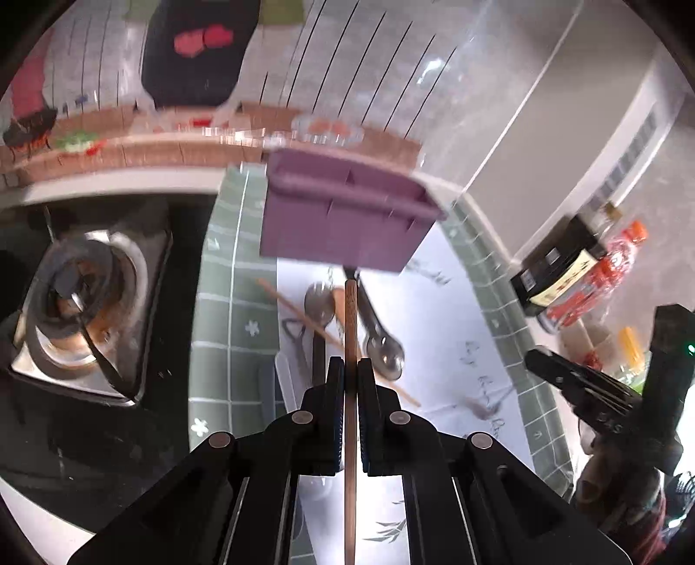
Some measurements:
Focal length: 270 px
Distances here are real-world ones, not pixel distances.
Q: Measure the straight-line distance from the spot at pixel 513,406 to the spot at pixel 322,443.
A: Measured point to point, the spot at pixel 513,406 and the spot at pixel 322,443 are 33.7 centimetres apart.
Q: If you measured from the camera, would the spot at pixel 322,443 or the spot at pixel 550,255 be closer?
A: In the depth comparison of the spot at pixel 322,443 and the spot at pixel 550,255, the closer one is the spot at pixel 322,443.
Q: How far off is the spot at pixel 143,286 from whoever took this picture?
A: From where the picture was taken, the spot at pixel 143,286 is about 20.9 centimetres away.
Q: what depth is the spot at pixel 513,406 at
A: The spot at pixel 513,406 is at a depth of 28.9 centimetres.
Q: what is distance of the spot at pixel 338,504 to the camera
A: Relative to the camera, the spot at pixel 338,504 sits at a depth of 17.2 centimetres.
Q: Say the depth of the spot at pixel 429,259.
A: The spot at pixel 429,259 has a depth from the camera of 39.7 centimetres.
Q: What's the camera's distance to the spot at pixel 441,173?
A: The scene depth at the spot at pixel 441,173 is 46.6 centimetres.
